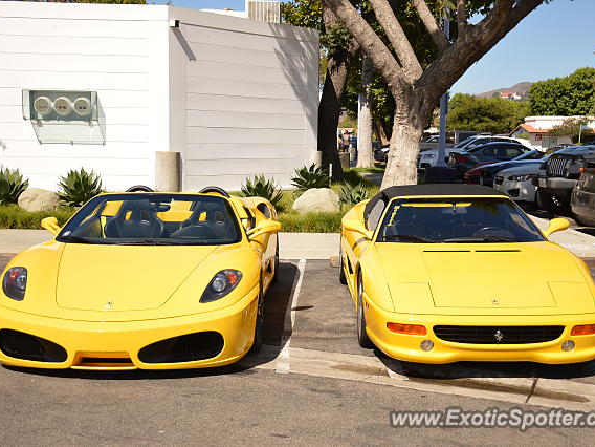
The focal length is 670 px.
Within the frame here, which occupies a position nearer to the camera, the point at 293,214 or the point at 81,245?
the point at 81,245

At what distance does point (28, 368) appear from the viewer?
514 cm

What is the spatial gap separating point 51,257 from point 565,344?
160 inches

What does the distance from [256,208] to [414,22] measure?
20137mm

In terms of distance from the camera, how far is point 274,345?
604 cm

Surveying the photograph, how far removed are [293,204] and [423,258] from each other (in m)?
9.53

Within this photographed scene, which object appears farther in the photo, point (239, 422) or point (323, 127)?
point (323, 127)

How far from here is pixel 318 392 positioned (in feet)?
15.9

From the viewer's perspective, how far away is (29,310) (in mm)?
4835

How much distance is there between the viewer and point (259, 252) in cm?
639

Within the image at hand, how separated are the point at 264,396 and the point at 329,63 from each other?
57.4 feet

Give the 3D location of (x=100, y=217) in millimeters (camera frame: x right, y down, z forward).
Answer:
(-1909, -56, 6550)

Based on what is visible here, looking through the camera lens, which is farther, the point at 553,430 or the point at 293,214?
the point at 293,214

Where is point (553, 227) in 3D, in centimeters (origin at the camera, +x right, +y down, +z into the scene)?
(248, 4, 648)

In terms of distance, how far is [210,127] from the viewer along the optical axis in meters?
17.7

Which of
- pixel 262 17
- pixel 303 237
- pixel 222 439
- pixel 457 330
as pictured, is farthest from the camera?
pixel 262 17

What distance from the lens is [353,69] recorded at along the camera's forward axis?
100 feet

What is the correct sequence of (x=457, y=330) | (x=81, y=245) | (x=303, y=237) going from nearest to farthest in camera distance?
(x=457, y=330)
(x=81, y=245)
(x=303, y=237)

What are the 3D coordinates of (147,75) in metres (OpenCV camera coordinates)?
(-3.76, -3.71, 16.95)

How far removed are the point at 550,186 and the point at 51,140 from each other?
12010 mm

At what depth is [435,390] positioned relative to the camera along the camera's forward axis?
16.1 feet

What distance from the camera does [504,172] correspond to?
17.4 metres

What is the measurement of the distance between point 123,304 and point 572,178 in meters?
11.9
